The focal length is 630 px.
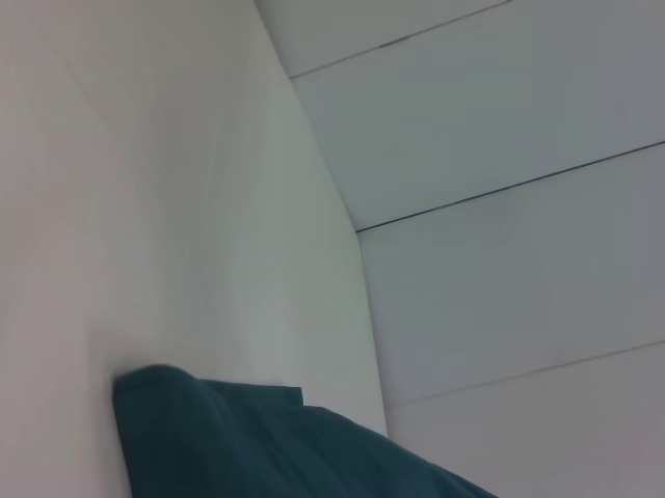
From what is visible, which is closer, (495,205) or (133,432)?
(133,432)

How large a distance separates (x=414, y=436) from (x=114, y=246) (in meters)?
0.745

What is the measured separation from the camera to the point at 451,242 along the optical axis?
1.154 metres

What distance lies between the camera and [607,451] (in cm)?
85.4

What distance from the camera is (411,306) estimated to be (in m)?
1.110

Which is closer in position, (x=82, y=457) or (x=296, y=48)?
(x=82, y=457)

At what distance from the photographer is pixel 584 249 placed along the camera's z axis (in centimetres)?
105.0

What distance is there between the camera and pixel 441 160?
1.118 m

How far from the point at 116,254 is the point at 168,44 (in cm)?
23.9

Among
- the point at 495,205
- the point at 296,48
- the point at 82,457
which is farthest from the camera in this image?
the point at 495,205

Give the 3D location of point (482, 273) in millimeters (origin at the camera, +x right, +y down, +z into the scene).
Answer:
(271, 35, 1092)

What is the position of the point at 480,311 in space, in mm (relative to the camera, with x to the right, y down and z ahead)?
(257, 97, 1050)

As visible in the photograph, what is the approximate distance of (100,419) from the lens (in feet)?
0.899

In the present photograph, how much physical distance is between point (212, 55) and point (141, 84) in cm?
20.4

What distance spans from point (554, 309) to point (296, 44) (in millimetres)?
571

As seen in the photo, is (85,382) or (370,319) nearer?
(85,382)

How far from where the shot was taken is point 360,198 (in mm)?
1176

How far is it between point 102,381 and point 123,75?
0.677ft

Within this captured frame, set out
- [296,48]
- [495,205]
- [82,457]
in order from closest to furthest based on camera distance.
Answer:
[82,457], [296,48], [495,205]

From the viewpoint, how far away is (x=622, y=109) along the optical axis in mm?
1065

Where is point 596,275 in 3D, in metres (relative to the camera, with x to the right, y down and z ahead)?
(0.431, 0.035, 1.013)

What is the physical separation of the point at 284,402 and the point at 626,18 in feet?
2.622

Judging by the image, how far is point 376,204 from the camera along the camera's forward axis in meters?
1.190
